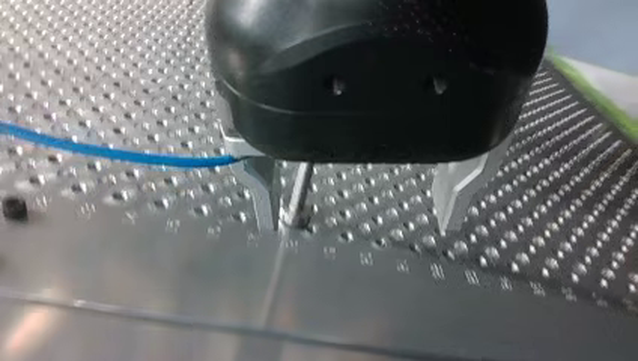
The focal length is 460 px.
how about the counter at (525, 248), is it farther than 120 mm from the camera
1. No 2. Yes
2. Yes

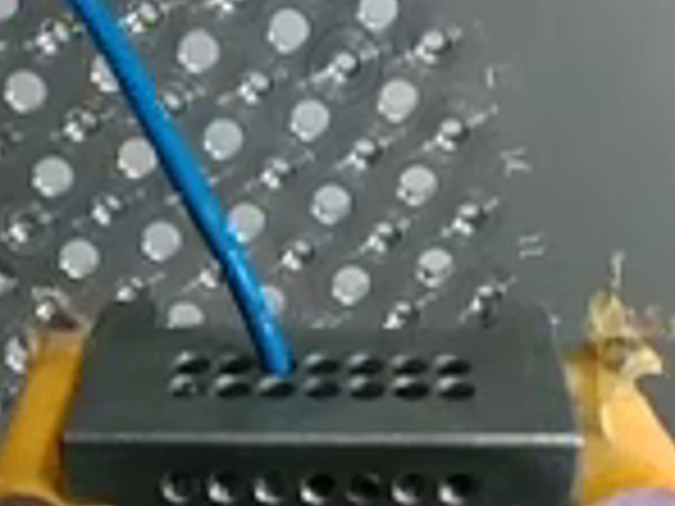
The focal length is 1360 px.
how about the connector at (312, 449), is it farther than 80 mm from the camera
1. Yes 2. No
1. Yes

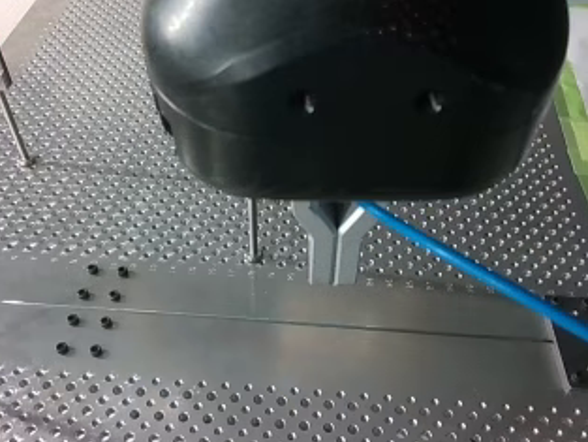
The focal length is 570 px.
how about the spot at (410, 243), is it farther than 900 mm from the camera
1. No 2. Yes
1. No

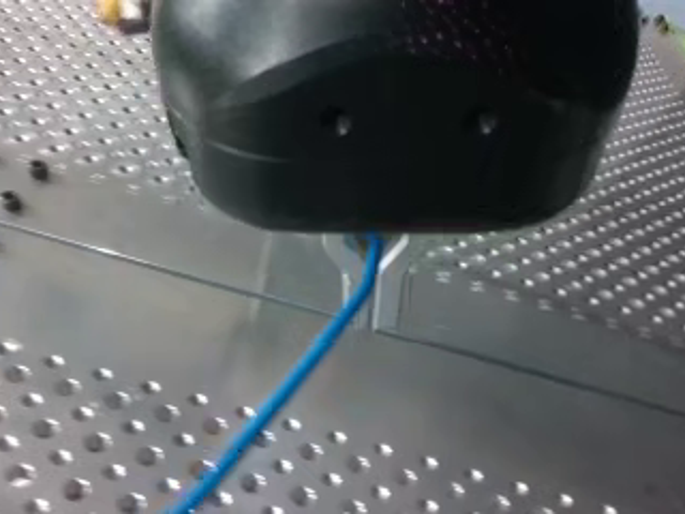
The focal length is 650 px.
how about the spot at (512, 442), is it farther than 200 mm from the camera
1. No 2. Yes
2. Yes

